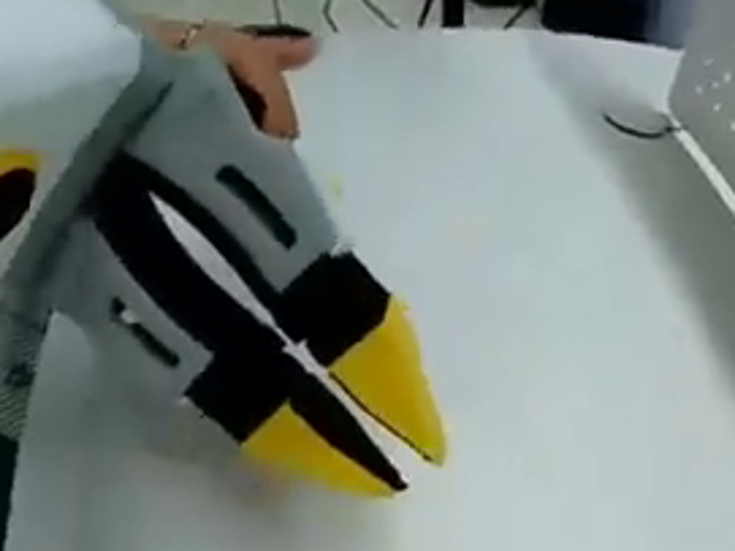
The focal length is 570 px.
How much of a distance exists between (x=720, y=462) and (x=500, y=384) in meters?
0.106

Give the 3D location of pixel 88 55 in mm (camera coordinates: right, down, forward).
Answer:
(-54, -46, 97)

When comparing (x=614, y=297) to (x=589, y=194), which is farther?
(x=589, y=194)

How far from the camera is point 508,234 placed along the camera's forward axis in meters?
0.310

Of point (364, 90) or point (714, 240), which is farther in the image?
point (364, 90)

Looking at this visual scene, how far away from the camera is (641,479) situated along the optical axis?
204 mm

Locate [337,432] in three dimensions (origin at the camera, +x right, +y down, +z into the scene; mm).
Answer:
(-9, 45, 159)

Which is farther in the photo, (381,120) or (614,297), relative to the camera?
(381,120)

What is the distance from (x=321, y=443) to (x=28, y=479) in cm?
16.5

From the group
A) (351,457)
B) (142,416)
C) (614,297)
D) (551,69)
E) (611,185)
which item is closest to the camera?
(351,457)

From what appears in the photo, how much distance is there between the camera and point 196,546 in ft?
0.640

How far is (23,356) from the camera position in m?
0.278

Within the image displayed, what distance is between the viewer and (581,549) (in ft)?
0.608

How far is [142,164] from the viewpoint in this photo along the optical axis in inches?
5.42

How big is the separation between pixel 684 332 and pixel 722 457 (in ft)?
0.236

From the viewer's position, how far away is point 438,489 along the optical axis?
207mm

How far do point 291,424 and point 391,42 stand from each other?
17.71 inches

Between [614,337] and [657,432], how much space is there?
0.054 meters

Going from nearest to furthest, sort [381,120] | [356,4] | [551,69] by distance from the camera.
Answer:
1. [381,120]
2. [551,69]
3. [356,4]

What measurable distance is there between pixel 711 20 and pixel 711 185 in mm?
126

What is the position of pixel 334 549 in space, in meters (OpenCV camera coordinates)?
(-0.013, 0.099, 0.192)

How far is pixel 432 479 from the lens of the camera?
210 millimetres

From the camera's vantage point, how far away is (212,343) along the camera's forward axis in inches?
5.98
